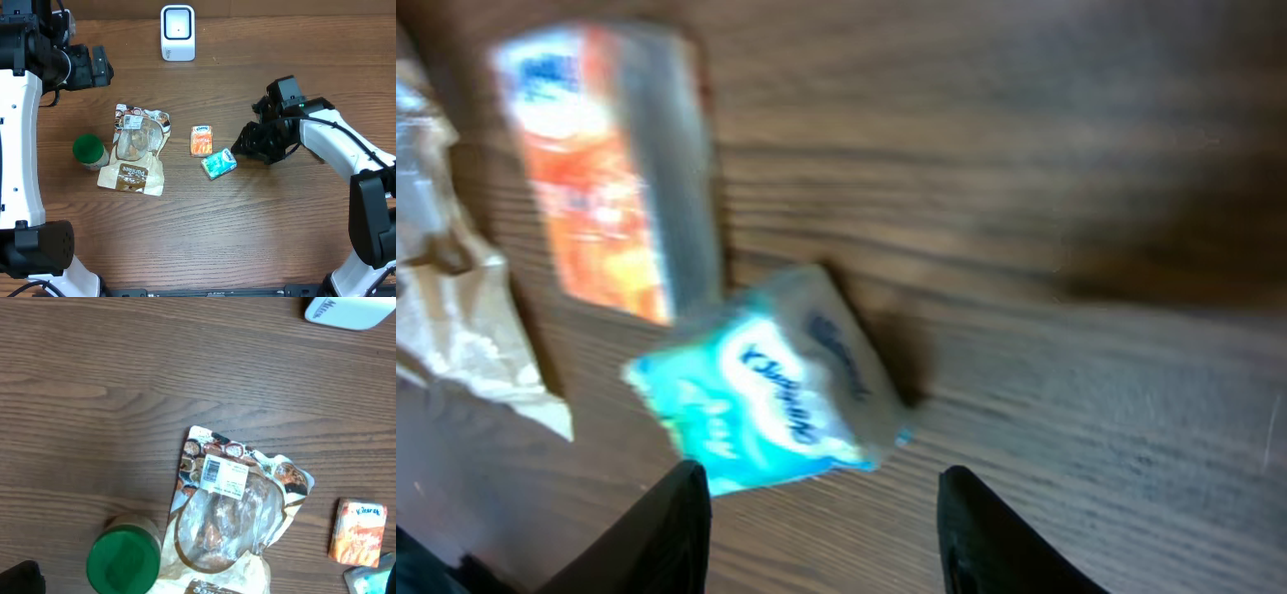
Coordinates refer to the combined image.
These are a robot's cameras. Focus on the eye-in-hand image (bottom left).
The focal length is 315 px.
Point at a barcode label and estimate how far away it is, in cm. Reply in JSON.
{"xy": [225, 474], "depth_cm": 34.0}
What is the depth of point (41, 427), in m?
0.35
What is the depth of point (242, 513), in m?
0.35
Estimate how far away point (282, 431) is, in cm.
37.7
